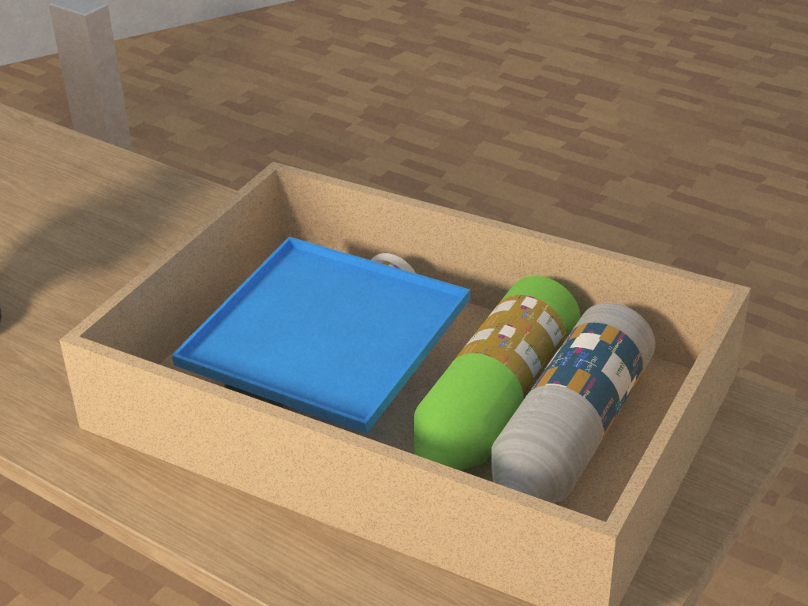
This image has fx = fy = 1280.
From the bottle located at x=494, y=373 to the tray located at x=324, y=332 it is 20 cm.
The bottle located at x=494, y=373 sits 130 cm from the camera.
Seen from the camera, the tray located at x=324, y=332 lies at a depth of 139 cm.
